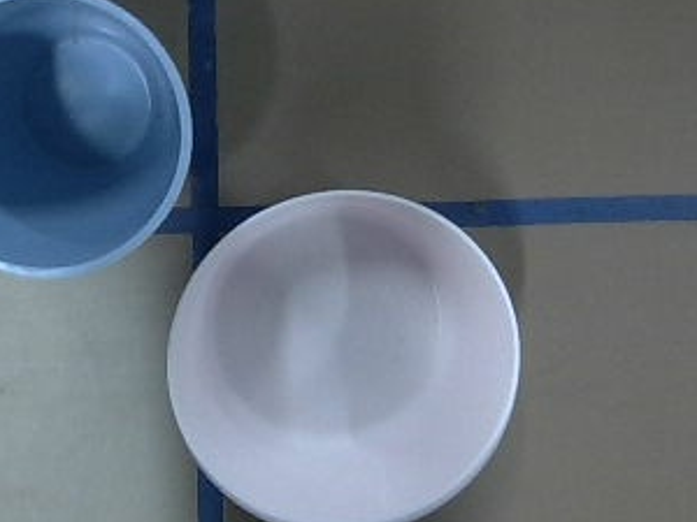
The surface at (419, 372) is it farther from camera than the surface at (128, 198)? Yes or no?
yes
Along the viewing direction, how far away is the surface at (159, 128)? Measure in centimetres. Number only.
36.9
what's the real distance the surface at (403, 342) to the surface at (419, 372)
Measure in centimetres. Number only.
1.3
